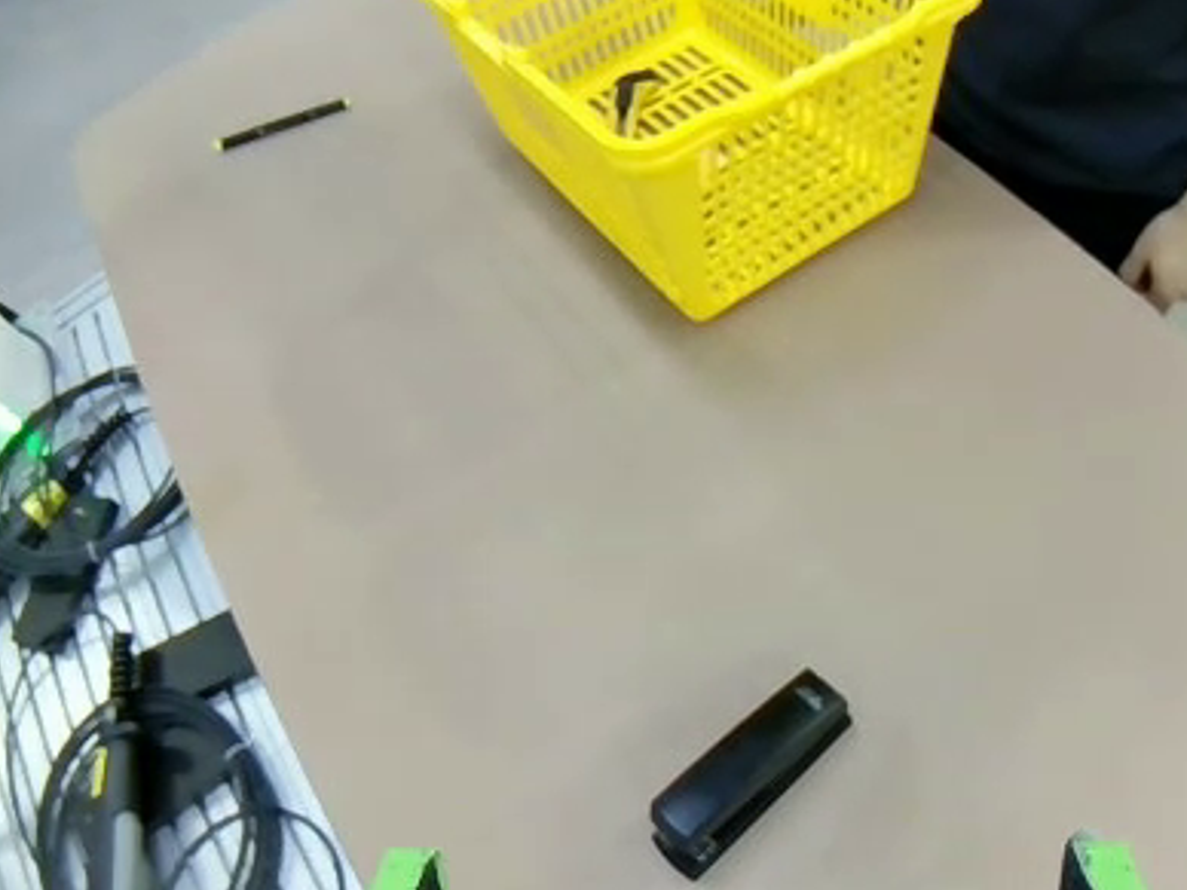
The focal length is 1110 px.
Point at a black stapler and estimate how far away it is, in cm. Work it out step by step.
Pixel: (744, 769)
Edges: (661, 854), (830, 685)
Size in the image = √((830 − 661)² + (854 − 685)²) = 239 px
True size ≈ 11.8 cm
Distance = focal length × true size / size in the image = 1110 × 11.8 / 239 = 54.8 cm
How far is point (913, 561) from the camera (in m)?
0.621
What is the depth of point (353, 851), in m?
0.574
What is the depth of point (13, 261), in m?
2.250
